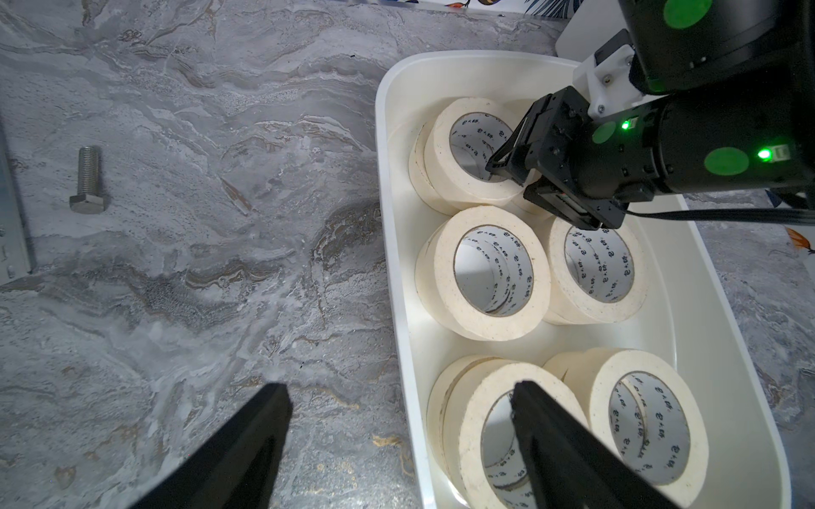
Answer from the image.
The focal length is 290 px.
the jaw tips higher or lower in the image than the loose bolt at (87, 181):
lower
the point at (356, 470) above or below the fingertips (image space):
below
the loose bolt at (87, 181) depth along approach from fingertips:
20.3 cm
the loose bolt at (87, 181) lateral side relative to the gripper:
left
